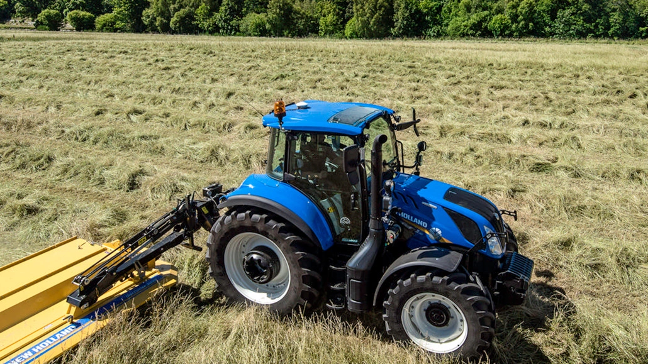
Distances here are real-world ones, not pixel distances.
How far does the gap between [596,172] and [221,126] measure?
25.4 feet

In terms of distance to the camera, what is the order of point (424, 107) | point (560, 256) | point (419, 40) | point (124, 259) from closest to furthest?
point (124, 259), point (560, 256), point (424, 107), point (419, 40)

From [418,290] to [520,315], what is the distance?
4.91ft

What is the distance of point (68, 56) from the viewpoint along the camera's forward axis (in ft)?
79.6

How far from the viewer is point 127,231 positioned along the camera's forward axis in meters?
6.76

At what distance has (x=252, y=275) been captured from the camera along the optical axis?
16.3 ft

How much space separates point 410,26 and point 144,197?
5077 centimetres

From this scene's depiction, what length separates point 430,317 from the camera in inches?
166

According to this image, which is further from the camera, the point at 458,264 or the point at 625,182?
the point at 625,182

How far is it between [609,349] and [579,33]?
2302 inches

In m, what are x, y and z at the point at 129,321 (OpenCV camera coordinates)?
(-1.64, 1.17, 4.53)

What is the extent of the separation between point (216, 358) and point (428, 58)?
2235 centimetres

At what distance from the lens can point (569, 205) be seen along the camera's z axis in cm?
752

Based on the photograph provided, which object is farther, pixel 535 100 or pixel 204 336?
pixel 535 100

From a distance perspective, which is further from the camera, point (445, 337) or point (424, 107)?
point (424, 107)

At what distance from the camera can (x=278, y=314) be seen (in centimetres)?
478

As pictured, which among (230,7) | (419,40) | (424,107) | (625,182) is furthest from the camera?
(230,7)

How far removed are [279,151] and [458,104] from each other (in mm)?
10476

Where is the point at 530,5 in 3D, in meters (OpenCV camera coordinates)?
(21.60, -18.46, 52.55)

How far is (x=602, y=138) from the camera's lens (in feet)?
36.0

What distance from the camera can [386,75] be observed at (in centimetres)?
1918

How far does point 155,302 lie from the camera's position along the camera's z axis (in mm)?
4826

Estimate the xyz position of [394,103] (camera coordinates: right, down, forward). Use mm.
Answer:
(2085, -2313, 14953)
